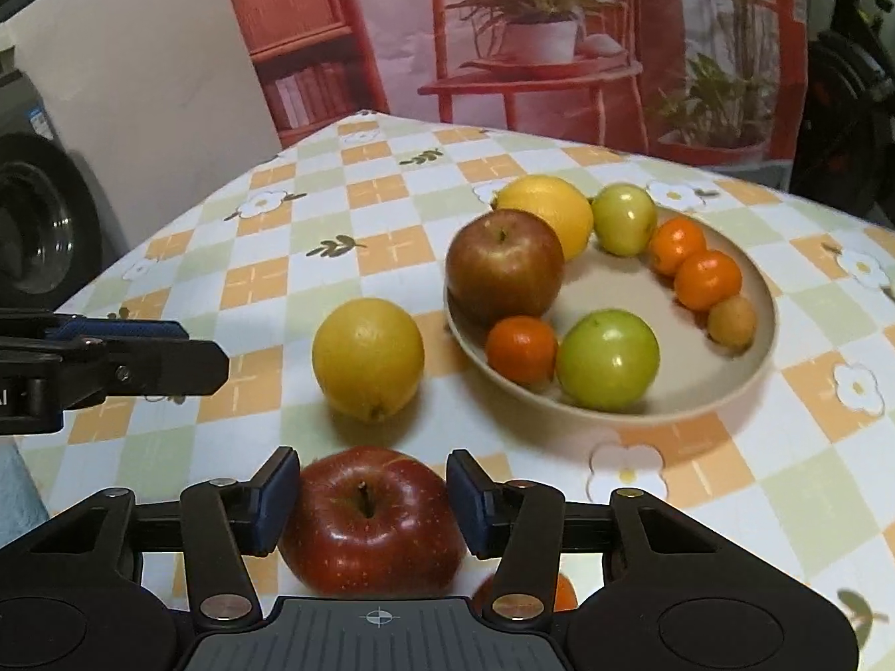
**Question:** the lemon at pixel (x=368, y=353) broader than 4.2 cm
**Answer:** yep

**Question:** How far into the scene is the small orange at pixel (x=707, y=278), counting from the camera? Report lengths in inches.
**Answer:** about 9.0 in

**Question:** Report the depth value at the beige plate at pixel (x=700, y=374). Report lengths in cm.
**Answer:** about 21.7 cm

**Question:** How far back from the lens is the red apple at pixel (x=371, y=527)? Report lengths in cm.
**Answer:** about 12.4 cm

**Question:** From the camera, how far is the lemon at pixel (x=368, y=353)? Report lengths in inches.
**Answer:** about 8.9 in

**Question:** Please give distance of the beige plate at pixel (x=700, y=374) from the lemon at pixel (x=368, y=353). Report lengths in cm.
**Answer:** about 17.3 cm

